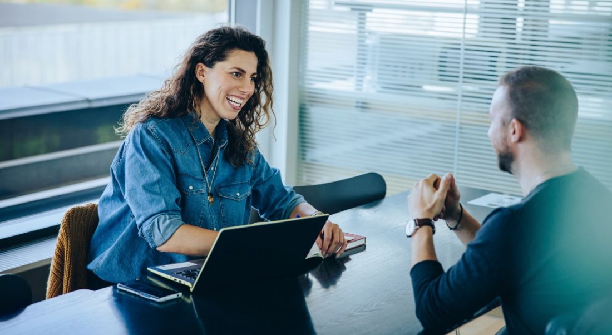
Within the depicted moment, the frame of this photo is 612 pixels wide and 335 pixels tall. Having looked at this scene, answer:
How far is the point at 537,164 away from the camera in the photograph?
149cm

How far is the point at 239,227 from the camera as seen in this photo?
5.32 ft

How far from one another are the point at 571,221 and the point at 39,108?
146 inches

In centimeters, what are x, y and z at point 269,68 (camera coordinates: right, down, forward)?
(-13, -36, 248)

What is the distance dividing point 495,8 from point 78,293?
2.85 meters

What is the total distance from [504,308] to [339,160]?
2.96m

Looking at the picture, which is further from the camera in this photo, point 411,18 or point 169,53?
point 169,53

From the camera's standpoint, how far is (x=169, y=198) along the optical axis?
203cm

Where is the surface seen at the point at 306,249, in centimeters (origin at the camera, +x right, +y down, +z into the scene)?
(0, 23, 190)

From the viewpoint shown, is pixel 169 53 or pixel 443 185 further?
pixel 169 53

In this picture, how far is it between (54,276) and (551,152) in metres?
1.51

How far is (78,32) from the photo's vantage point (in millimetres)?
4238

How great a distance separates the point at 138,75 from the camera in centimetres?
532

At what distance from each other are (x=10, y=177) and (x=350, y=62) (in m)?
2.13

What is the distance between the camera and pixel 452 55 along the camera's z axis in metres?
3.92

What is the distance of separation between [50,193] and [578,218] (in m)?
3.34

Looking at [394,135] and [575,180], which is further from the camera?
[394,135]

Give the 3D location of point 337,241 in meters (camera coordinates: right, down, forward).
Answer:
(0.10, 0.23, 2.11)

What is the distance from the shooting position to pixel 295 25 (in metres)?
4.37

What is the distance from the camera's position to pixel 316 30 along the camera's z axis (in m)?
4.37

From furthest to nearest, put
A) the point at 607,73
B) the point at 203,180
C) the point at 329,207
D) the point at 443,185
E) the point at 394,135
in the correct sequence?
1. the point at 394,135
2. the point at 607,73
3. the point at 329,207
4. the point at 203,180
5. the point at 443,185

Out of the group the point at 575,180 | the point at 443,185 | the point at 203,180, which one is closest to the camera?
the point at 575,180

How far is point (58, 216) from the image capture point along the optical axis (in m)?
3.71
